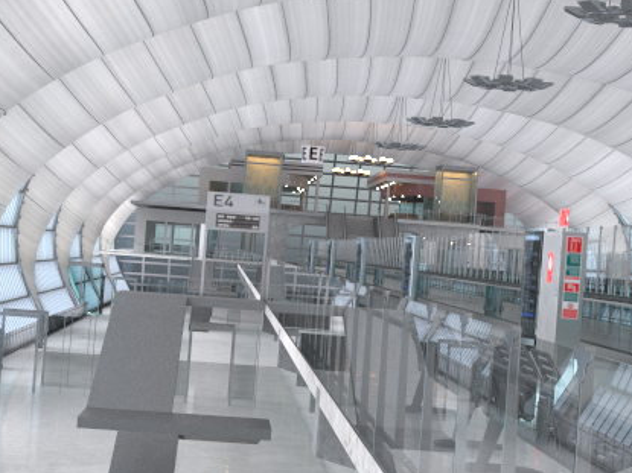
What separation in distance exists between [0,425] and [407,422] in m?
37.7

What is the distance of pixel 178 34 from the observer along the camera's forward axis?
6279 centimetres

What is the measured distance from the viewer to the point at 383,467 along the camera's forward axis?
26.8 ft

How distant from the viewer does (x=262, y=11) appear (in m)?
62.6

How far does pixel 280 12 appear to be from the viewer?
62961 millimetres

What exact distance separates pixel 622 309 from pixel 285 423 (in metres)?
30.4

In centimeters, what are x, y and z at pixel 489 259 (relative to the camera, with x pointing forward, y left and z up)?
(3731, -479, -63)

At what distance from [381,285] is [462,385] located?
43513 mm

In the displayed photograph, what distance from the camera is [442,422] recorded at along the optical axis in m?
6.19

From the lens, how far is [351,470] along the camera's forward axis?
40.0m

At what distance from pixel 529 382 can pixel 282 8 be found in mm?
59082

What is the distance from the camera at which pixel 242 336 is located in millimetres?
52964

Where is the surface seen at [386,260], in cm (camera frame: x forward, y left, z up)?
(6113, -316, -110)

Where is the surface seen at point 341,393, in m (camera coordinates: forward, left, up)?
(11.16, -0.21, -1.29)

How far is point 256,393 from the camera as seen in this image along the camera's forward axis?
58.4 metres

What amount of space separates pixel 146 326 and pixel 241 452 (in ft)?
39.3

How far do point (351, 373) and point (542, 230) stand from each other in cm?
980

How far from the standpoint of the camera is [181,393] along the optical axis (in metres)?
52.8

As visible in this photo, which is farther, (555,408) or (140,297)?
(140,297)
